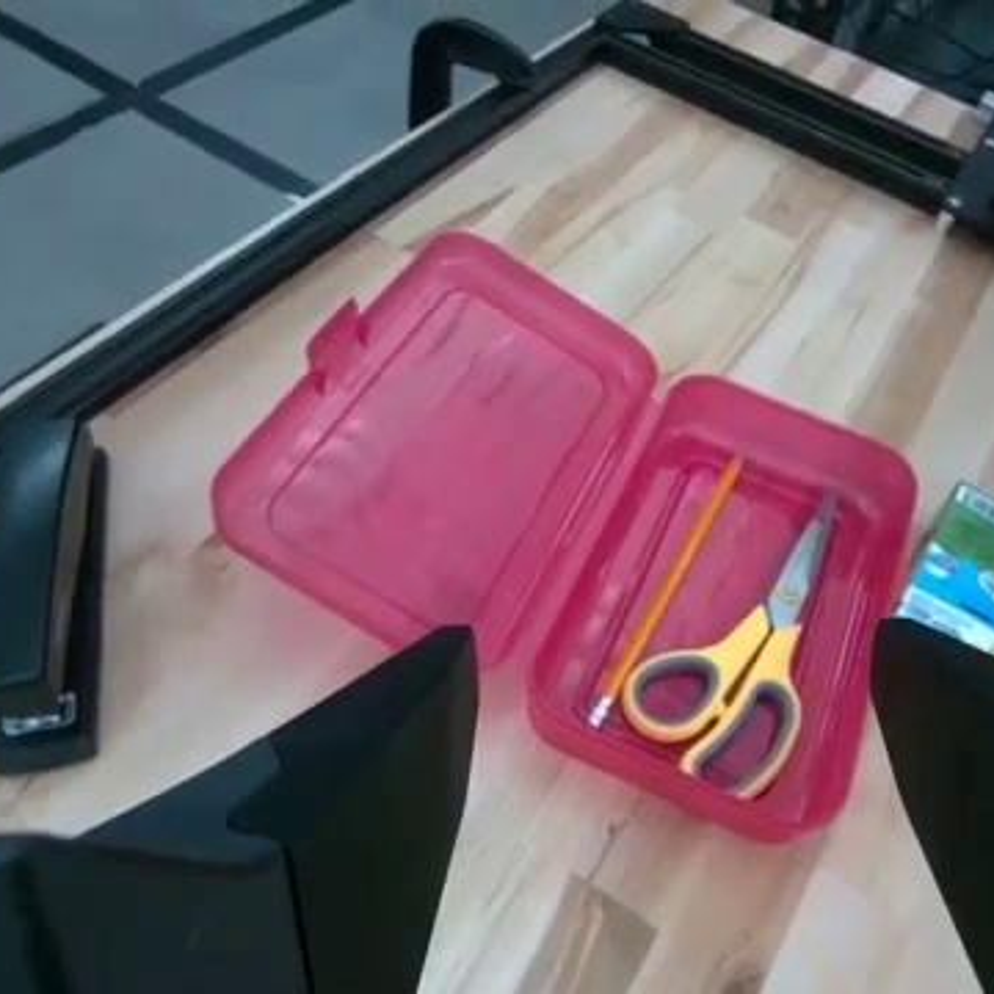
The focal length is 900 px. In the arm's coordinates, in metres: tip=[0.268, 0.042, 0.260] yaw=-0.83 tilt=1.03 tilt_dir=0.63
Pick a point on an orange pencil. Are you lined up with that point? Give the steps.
Orange pencil: at (675, 578)
Spot straight below the gripper: below the image
Gap right in the image ≈ 0.079 m
Gap up in the image ≈ 0.190 m
Image right, in the arm's axes = (cos(yaw), sin(yaw)) = (cos(-0.83), sin(-0.83)) = (0.675, -0.738)
Image up, in the arm's axes = (-sin(yaw), cos(yaw)) = (0.738, 0.675)
Move = gap right × image right + gap up × image up = 0.079 × (0.675, -0.738) + 0.190 × (0.738, 0.675) = (0.194, 0.070) m
New position = tip + move = (0.268, 0.042) + (0.194, 0.070) = (0.462, 0.112) m
Distance to move = √(0.194² + 0.070²) = 0.206 m
Lined up (within 0.02 m)? 0.206 ≥ 0.02, so no
